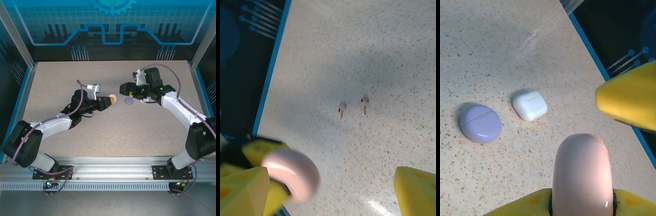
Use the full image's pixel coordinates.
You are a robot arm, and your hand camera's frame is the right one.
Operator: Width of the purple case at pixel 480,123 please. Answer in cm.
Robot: 5.0 cm.
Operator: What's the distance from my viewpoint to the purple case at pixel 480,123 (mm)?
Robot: 268 mm.
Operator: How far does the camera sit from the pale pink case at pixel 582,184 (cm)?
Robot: 6.8 cm.
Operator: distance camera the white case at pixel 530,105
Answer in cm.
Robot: 34.6 cm.
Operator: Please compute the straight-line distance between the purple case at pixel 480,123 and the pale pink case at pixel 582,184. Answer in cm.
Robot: 23.2 cm.
